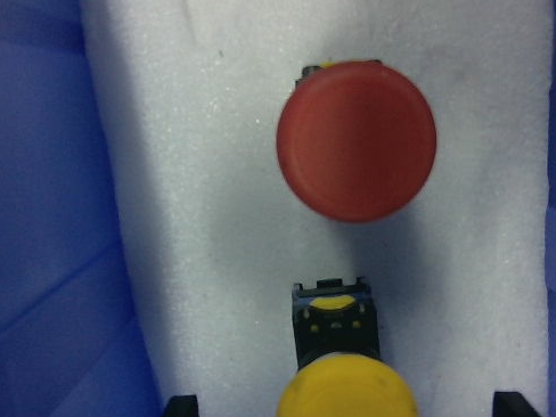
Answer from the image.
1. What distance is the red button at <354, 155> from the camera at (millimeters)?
123 mm
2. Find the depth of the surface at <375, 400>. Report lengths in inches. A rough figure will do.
5 in
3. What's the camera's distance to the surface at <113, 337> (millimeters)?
195 mm
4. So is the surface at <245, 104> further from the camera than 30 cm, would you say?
Nope
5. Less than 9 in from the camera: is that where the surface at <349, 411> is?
Yep
